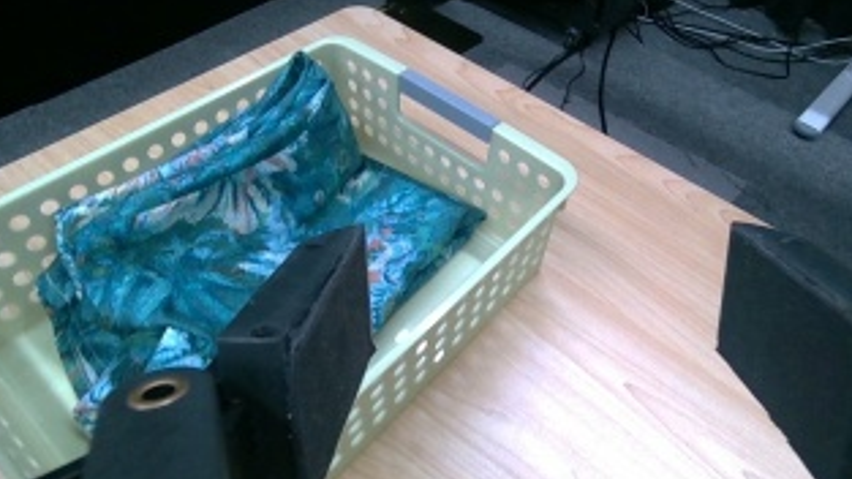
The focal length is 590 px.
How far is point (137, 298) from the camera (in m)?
0.281
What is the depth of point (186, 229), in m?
0.332
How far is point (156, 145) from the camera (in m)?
0.339
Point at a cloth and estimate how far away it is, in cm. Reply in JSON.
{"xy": [178, 240], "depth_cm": 33.0}
